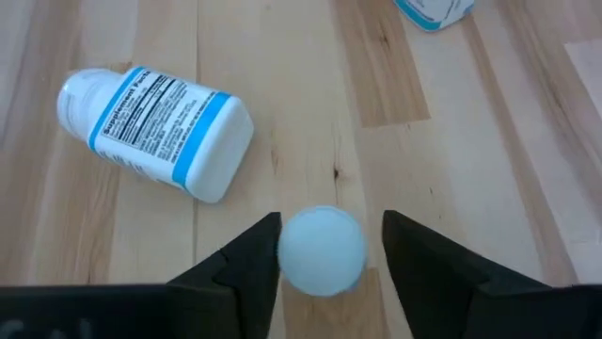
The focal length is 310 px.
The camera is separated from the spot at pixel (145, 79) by 14.5 cm.
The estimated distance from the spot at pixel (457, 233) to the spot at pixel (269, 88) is 13.0 cm.
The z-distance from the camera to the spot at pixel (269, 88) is 18.4 cm.
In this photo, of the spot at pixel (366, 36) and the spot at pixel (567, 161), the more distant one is the spot at pixel (366, 36).
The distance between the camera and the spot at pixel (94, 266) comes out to 15.5 cm.
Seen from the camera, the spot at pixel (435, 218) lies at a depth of 14.9 cm.
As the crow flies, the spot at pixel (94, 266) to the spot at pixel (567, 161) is 24.7 cm.
